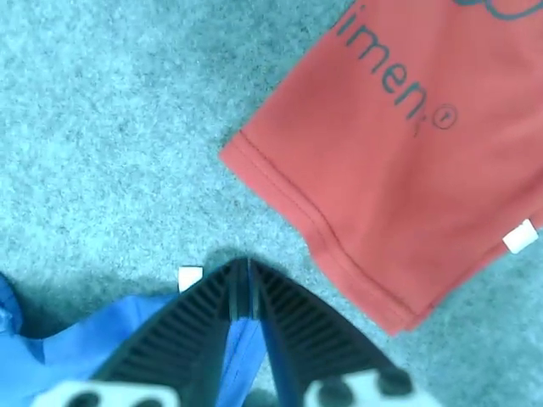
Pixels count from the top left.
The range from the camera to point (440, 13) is 0.16 metres.
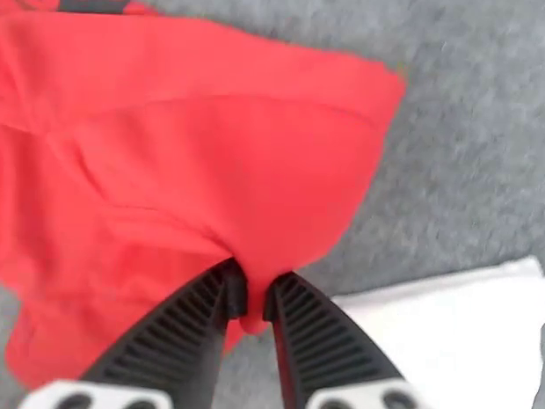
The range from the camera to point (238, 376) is 0.28 metres.
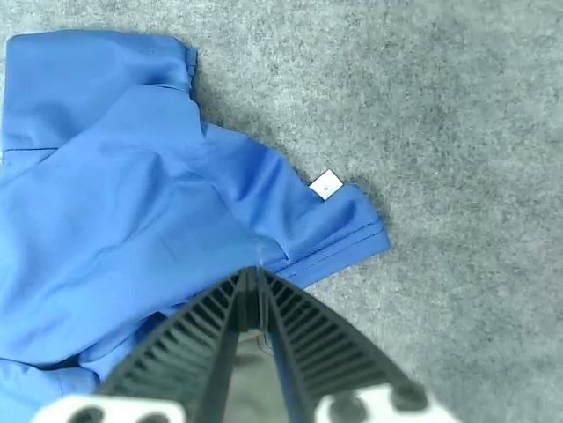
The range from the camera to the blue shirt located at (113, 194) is 0.21 metres.
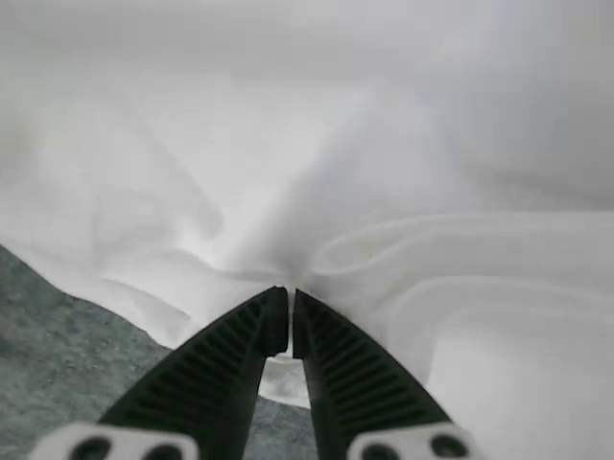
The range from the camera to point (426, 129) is 0.10 metres.
